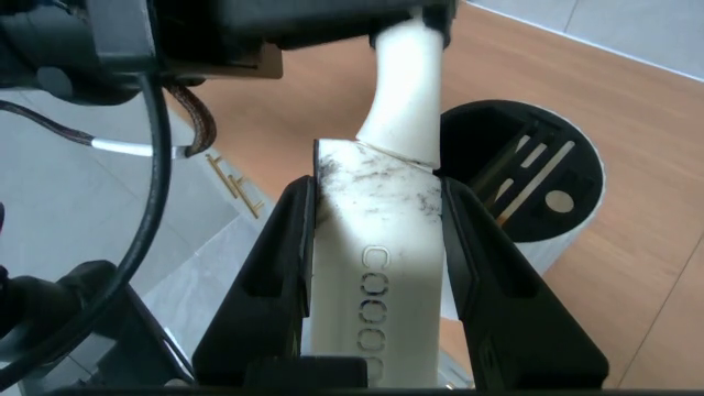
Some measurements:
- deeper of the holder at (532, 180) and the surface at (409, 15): the holder at (532, 180)
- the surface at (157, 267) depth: 126 cm
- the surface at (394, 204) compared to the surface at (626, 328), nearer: the surface at (394, 204)
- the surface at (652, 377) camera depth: 34 cm
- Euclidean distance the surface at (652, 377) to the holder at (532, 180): 25 cm
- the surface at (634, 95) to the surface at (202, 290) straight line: 134 cm
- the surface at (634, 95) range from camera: 54 cm
